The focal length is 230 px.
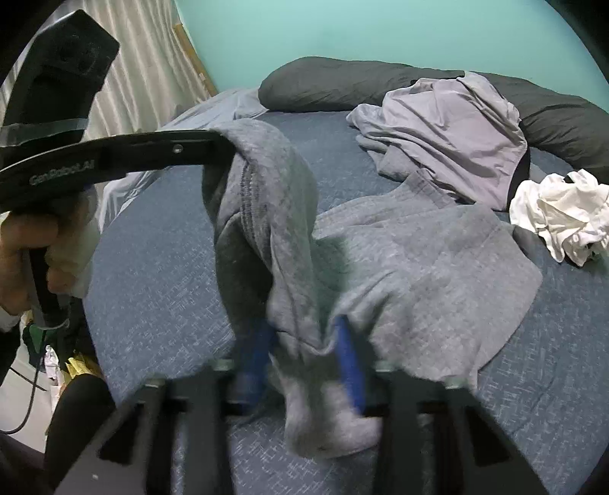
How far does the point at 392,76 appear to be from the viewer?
0.632 metres

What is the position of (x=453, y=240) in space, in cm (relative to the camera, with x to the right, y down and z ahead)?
(18.5, -2.6, 24.7)

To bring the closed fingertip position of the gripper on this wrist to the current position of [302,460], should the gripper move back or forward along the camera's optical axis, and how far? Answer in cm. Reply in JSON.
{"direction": "forward", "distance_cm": 5.6}

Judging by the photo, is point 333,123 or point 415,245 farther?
point 333,123

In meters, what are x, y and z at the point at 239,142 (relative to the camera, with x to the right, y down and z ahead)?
(-0.032, -0.060, 0.104)

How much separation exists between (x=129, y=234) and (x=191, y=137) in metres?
0.691

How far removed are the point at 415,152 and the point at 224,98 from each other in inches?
53.62

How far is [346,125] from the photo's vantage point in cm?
69.5

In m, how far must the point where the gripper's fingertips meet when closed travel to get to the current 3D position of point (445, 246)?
0.220

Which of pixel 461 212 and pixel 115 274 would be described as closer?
pixel 461 212

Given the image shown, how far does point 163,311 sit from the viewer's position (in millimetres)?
365

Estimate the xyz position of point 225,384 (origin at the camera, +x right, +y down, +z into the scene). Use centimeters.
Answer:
(-2.6, 4.1, 6.8)

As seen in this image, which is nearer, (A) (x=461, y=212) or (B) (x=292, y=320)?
(B) (x=292, y=320)

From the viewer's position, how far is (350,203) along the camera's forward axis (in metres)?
0.395

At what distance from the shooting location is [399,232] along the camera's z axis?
0.285 m

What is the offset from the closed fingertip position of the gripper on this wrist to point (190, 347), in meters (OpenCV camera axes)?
(-0.171, 0.093, 0.179)

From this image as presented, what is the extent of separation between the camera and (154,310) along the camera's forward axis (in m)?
0.370

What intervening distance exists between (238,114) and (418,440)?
1.309m

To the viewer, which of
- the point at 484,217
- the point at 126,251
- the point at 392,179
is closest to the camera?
the point at 484,217

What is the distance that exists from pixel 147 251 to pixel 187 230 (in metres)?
0.128

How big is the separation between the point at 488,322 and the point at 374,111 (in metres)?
0.619

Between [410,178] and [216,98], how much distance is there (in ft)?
4.855

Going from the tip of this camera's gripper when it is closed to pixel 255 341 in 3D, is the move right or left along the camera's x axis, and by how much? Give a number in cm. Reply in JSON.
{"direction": "left", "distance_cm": 2.1}

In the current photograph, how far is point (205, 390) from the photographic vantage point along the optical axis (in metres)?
0.062

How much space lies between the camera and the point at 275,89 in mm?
883

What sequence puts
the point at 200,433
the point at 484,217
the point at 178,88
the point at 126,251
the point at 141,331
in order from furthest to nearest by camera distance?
the point at 178,88
the point at 126,251
the point at 141,331
the point at 484,217
the point at 200,433

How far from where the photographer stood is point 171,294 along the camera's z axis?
0.387m
